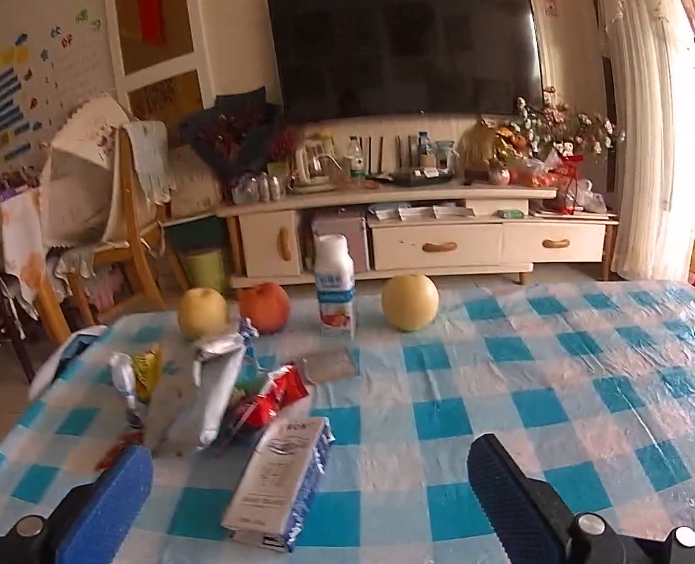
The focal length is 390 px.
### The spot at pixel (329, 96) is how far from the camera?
About 163 centimeters

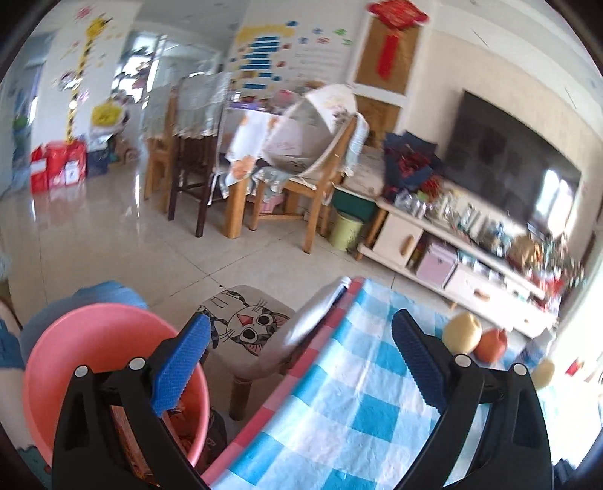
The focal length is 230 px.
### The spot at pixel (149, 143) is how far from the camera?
About 138 centimeters

